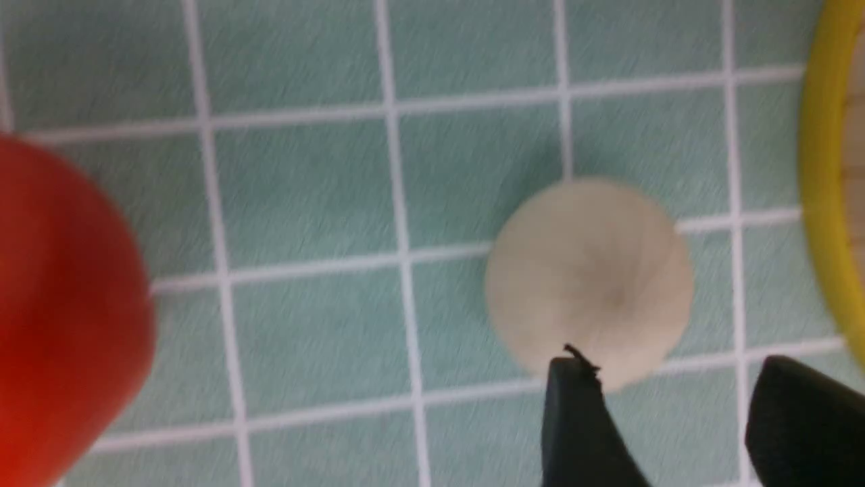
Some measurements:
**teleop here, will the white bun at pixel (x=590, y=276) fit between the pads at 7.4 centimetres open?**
yes

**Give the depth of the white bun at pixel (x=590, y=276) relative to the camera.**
about 13.7 centimetres

